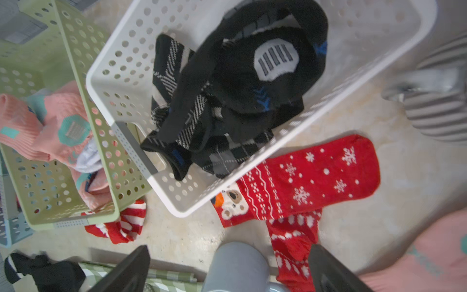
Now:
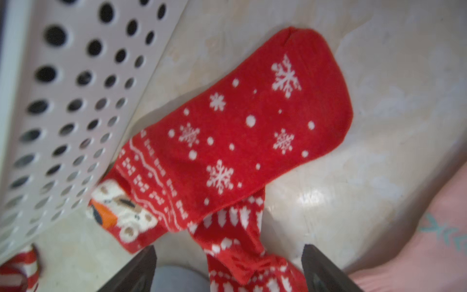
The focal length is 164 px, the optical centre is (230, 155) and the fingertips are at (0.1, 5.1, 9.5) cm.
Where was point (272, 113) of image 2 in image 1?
[338, 170]
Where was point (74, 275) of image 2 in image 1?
[165, 234]
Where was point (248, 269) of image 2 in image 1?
[307, 251]
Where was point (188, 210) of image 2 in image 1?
[282, 208]
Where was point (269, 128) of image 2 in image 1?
[334, 177]
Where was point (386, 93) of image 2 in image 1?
[399, 176]
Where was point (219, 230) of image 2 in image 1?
[289, 225]
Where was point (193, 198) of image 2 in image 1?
[286, 203]
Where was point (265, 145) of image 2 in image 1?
[330, 185]
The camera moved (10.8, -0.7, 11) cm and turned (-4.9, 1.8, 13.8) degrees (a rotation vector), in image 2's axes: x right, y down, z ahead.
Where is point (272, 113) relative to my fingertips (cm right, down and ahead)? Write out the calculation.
In image 1: (338, 170)
Lens distortion: small
With the camera's turn undone = (338, 170) rotated by (4.9, -1.8, -13.8) degrees = (330, 131)
Disparity in x = 330 - 272 = 58 px
Pixels from centre = 330 - 230 = 100 px
Depth = (focal length * move right - pixels from centre * move ahead) / disparity = (164 * 10.8 - 100 * 11) / 58 = (1771.2 - 1100) / 58 = 671.2 / 58 = 11.6 cm
Right of the camera ~ 3.0 cm
Down from the camera ~ -2.8 cm
From the fingertips = (right, down, depth) - fingertips = (3.0, -2.8, 11.6) - (0.1, 5.1, 9.5) = (2.9, -7.9, 2.1) cm
Between the fingers? no
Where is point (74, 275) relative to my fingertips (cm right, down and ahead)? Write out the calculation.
In image 1: (165, 234)
Lens distortion: small
With the camera's turn undone = (165, 234) rotated by (4.9, -1.8, -13.8) degrees = (180, 231)
Disparity in x = 180 - 74 = 106 px
Pixels from centre = 180 - 230 = -50 px
Depth = (focal length * move right - pixels from centre * move ahead) / disparity = (164 * 10.8 - (-50) * 11) / 106 = (1771.2 - (-550)) / 106 = 2321.2 / 106 = 21.9 cm
Right of the camera ~ -20.9 cm
Down from the camera ~ 15.0 cm
From the fingertips = (right, down, depth) - fingertips = (-20.9, 15.0, 21.9) - (0.1, 5.1, 9.5) = (-21.0, 9.9, 12.4) cm
Between the fingers? no
